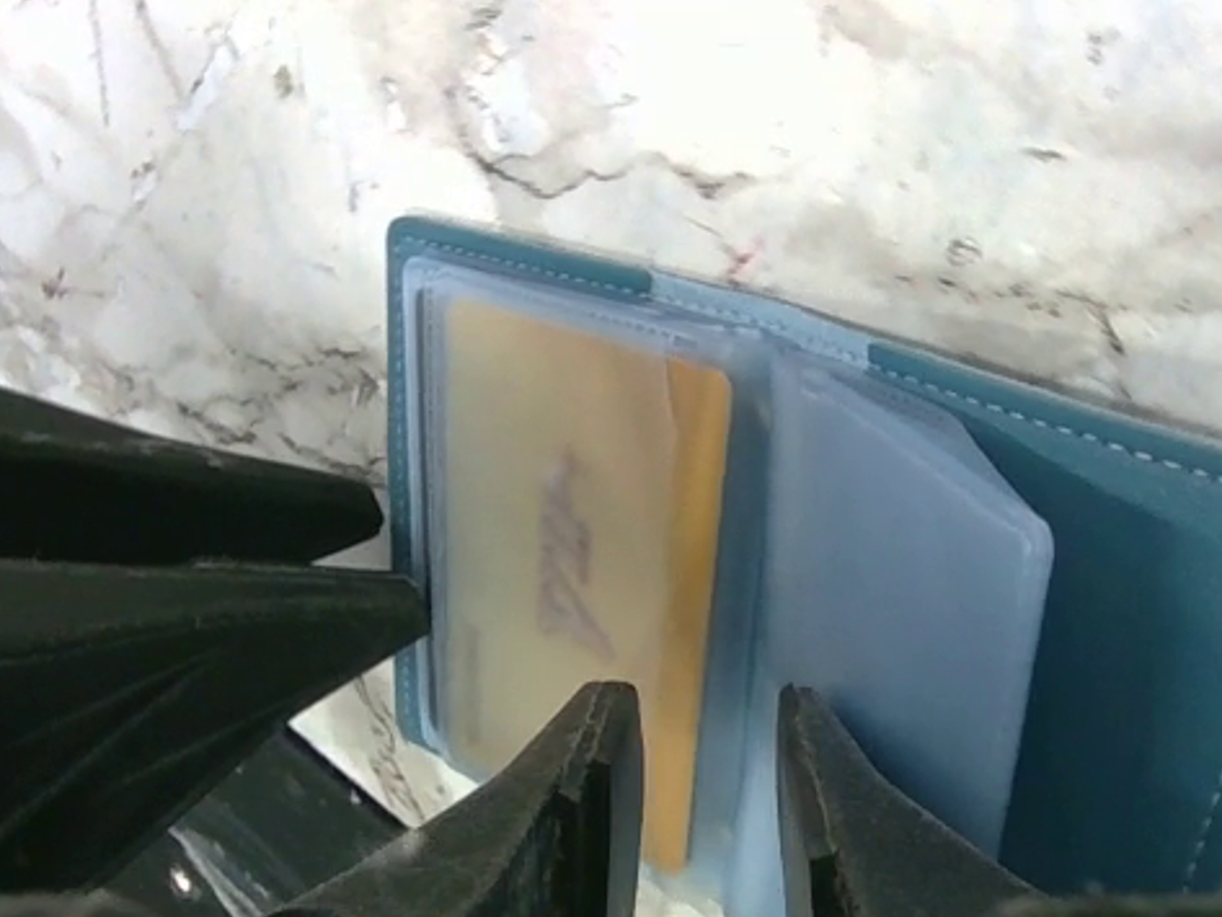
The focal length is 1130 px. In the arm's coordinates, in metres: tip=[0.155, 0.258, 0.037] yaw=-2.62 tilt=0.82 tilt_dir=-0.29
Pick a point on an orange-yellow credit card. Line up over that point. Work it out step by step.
Orange-yellow credit card: at (582, 430)
Spot straight below the gripper: (777, 666)
Error right in the image ≈ -0.033 m
Error up in the image ≈ 0.031 m
Image right, in the arm's axes = (cos(yaw), sin(yaw)) = (cos(-2.62), sin(-2.62)) = (-0.867, -0.498)
Image up, in the arm's axes = (-sin(yaw), cos(yaw)) = (0.498, -0.867)
Move = error right · image right + error up · image up = -0.033 · (-0.867, -0.498) + 0.031 · (0.498, -0.867) = (0.044, -0.010) m
Target = tip + move = (0.155, 0.258) + (0.044, -0.010) = (0.199, 0.248) m
Length of the move = √(0.044² + (-0.010)²) = 0.045 m
Lined up to begin with (within 0.02 m)? 0.045 ≥ 0.02, so no
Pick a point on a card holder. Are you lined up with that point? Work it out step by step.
Card holder: at (1184, 533)
Spot straight below the gripper: (777, 666)
Error right in the image ≈ 0.053 m
Error up in the image ≈ 0.028 m
Image right, in the arm's axes = (cos(yaw), sin(yaw)) = (cos(-2.62), sin(-2.62)) = (-0.867, -0.498)
Image up, in the arm's axes = (-sin(yaw), cos(yaw)) = (0.498, -0.867)
Move = error right · image right + error up · image up = 0.053 · (-0.867, -0.498) + 0.028 · (0.498, -0.867) = (-0.032, -0.051) m
Target = tip + move = (0.155, 0.258) + (-0.032, -0.051) = (0.123, 0.207) m
Length of the move = √((-0.032)² + (-0.051)²) = 0.060 m
Lined up (within 0.02 m)? 0.060 ≥ 0.02, so no
